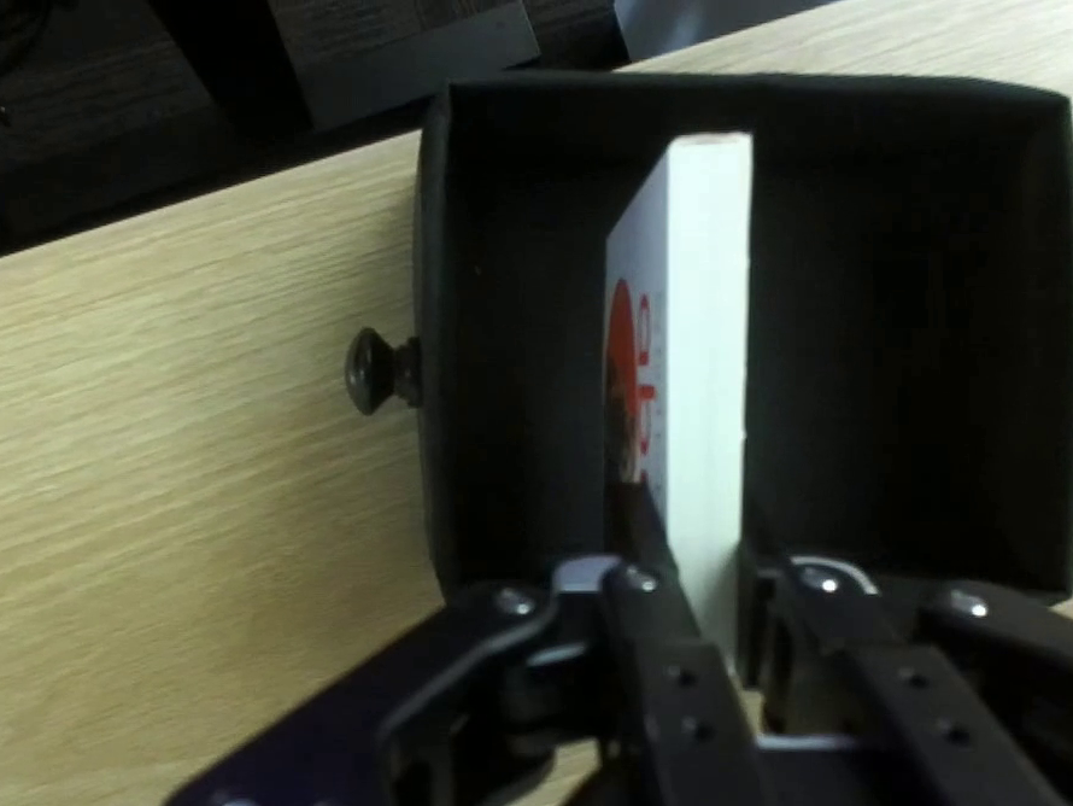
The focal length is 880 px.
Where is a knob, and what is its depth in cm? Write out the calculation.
Position in the image: (370, 372)
Edge pixels: (382, 337), (382, 406)
Size in the image = 406 - 337 = 69 px
Actual size: about 1.8 cm
Distance = focal length * actual size / size in the image = 880 * 1.8 / 69 = 23.0 cm
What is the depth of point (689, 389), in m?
0.149
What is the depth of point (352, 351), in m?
0.240
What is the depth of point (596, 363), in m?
0.278
